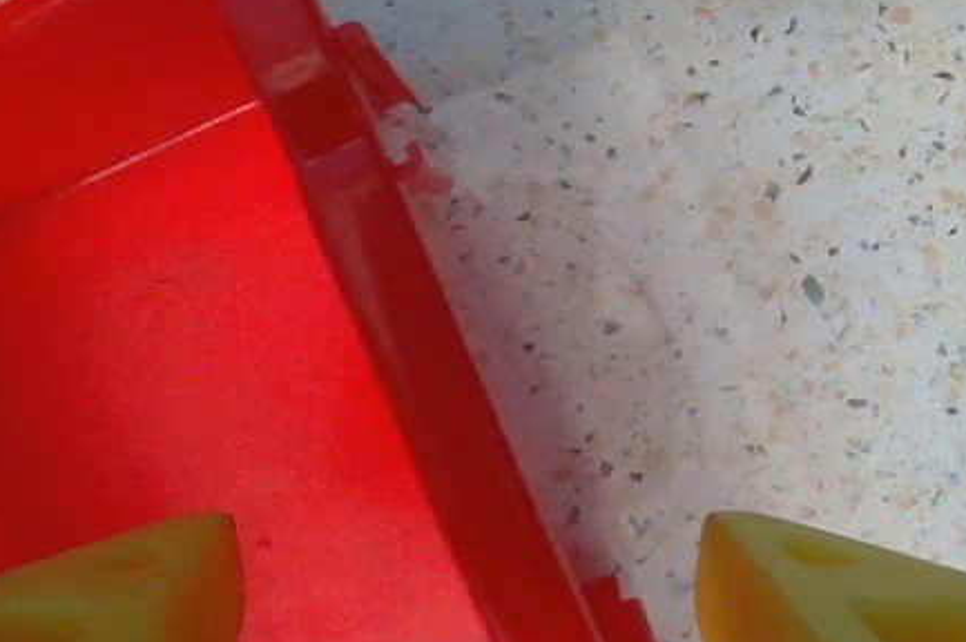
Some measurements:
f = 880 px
(1) State whether the red bin at (x=74, y=266) appears left or right of the gripper.
Solution: left
